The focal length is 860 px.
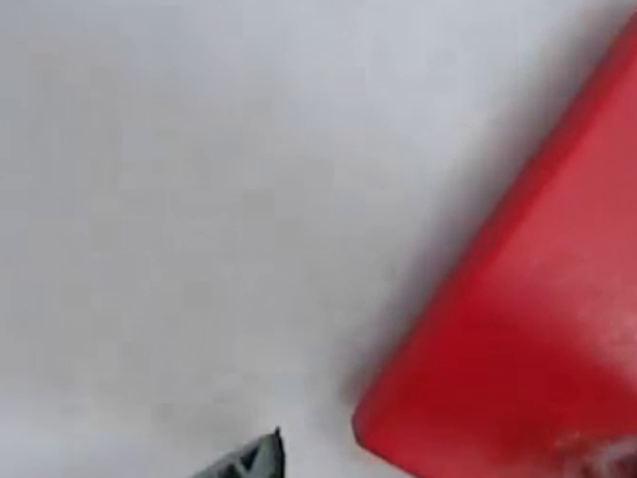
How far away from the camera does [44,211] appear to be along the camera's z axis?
12.2 cm

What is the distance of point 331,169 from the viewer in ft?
0.393

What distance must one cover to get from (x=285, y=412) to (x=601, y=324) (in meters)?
0.048

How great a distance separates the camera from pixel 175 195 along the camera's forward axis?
0.398 ft

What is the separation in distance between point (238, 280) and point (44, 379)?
0.034 meters

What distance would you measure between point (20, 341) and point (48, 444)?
17 mm

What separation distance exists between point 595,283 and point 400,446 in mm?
35

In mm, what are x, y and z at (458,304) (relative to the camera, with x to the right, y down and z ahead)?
(19, 9, 116)

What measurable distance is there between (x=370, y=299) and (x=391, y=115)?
0.026 meters

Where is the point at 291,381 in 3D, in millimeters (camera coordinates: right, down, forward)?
(-4, 21, 129)

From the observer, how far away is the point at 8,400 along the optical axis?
0.131m

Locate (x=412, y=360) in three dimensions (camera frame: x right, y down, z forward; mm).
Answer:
(13, 17, 119)

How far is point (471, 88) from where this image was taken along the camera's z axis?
4.57 inches

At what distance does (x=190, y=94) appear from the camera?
118mm

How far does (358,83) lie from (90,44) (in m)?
0.035

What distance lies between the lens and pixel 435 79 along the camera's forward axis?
0.116 metres

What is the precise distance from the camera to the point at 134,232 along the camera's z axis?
12.3 centimetres

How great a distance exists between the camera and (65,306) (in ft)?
0.414
